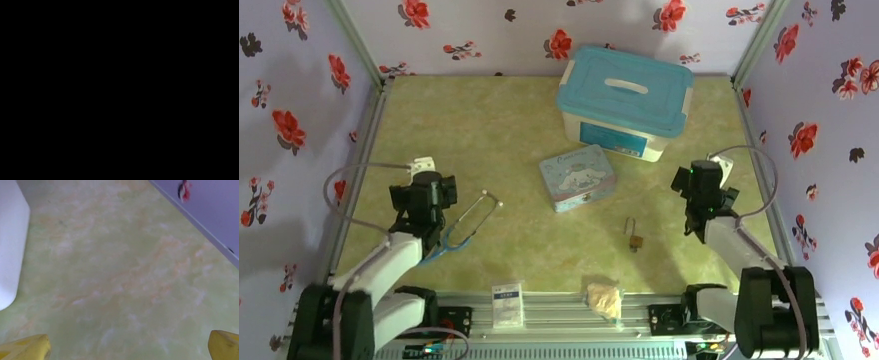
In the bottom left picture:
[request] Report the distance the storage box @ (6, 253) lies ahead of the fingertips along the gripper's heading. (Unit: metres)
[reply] about 0.104 m
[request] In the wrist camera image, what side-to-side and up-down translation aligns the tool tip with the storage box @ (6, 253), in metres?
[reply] left 0.137 m, then up 0.023 m
